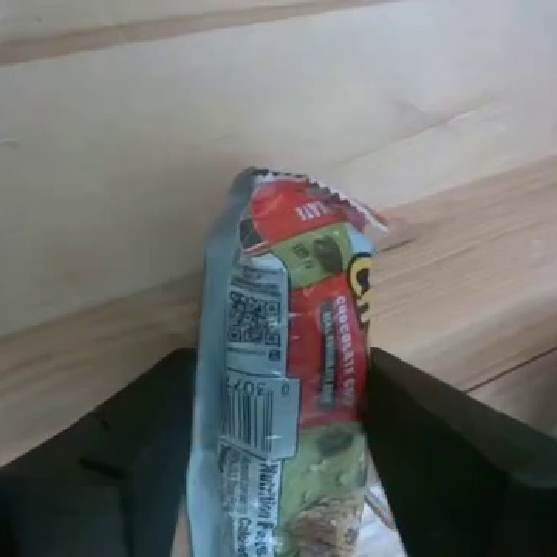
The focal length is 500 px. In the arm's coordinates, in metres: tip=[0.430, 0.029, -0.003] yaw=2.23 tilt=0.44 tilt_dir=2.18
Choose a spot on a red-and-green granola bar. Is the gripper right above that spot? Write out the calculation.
Red-and-green granola bar: at (293, 341)
Where the gripper would land: (277, 366)
Offset right in the picture ≈ -0.009 m (as if seen from straight overhead; perspective puts the point's pixel right of the landing spot)
Offset up in the picture ≈ 0.017 m
Picture right, in the arm's axes = (cos(yaw), sin(yaw)) = (cos(2.23), sin(2.23)) = (-0.612, 0.790)
Picture up, in the arm's axes = (-sin(yaw), cos(yaw)) = (-0.790, -0.612)
Move = offset right × picture right + offset up × picture up = -0.009 × (-0.612, 0.790) + 0.017 × (-0.790, -0.612) = (-0.008, -0.018) m
Goal = tip + move = (0.430, 0.029) + (-0.008, -0.018) = (0.422, 0.011) m
Length of the move = √((-0.008)² + (-0.018)²) = 0.01970 m
Lined up (within 0.02 m)? 0.01970 < 0.02, so yes
